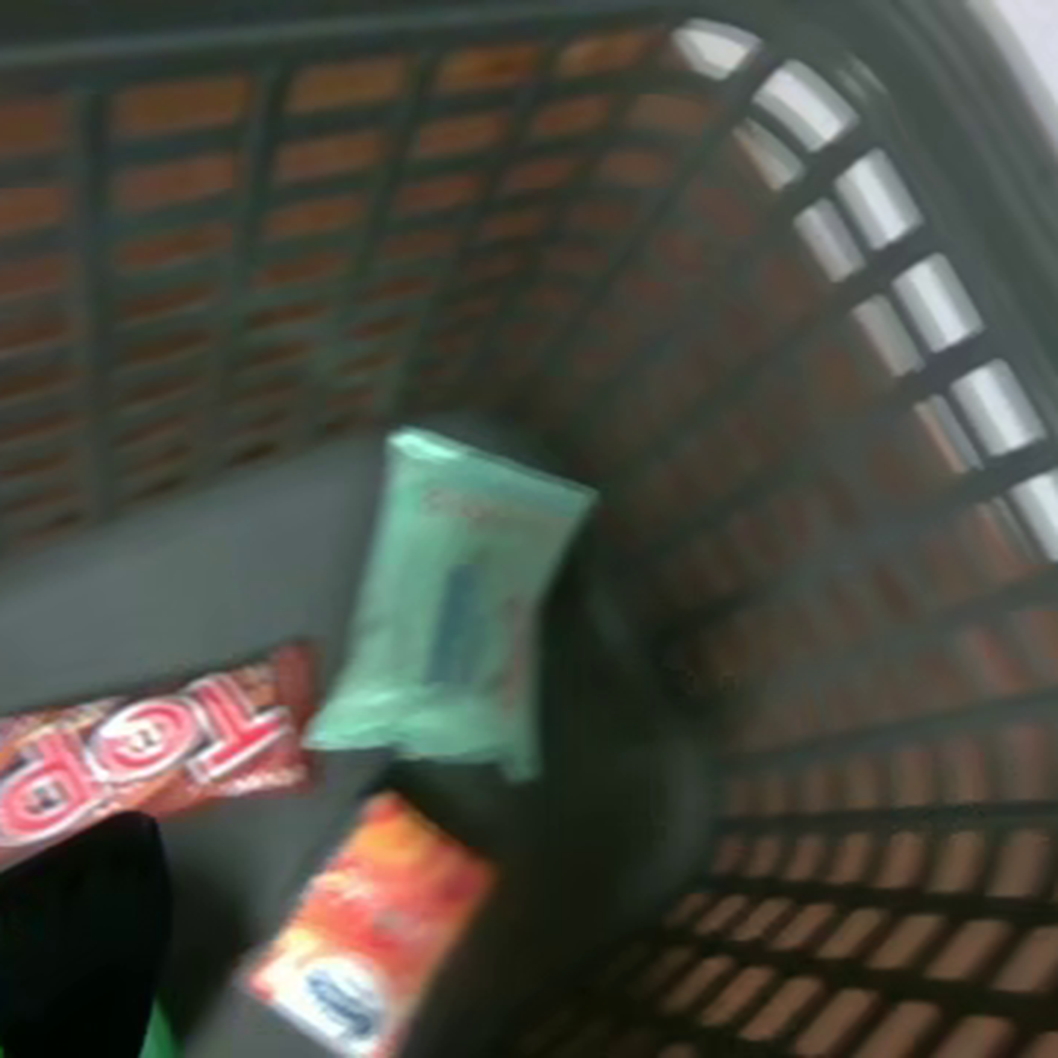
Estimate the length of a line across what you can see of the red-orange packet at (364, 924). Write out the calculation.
Physical span ≈ 5.1 cm
Endpoints: (310, 885), (432, 972)
Apparent span = sqrt((432 - 310)^2 + (972 - 885)^2) = 150 px
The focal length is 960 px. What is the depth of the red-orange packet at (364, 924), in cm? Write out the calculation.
Depth = focal length * physical span / apparent span = 960 * 5.1 / 150 = 32.6 cm
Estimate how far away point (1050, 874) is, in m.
0.270
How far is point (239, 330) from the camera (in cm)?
26.6
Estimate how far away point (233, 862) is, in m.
0.328
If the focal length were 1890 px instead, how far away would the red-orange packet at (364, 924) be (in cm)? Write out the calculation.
Depth = focal length * physical span / apparent span = 1890 * 5.1 / 150 = 64.3 cm
